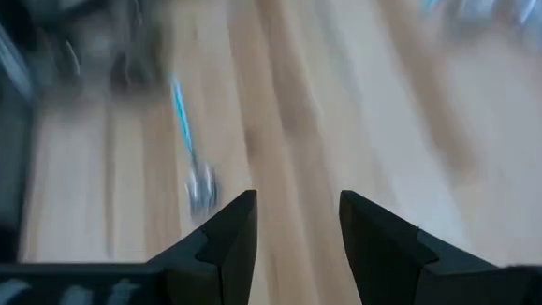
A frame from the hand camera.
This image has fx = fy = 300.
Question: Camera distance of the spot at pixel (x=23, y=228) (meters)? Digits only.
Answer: 0.400

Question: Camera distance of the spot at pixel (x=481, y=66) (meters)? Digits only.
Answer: 0.289

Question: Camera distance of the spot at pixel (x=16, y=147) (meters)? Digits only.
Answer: 0.456

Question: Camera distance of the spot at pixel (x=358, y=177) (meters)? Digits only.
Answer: 0.290

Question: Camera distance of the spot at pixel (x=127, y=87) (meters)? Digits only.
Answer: 0.422

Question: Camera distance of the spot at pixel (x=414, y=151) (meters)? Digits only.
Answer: 0.282

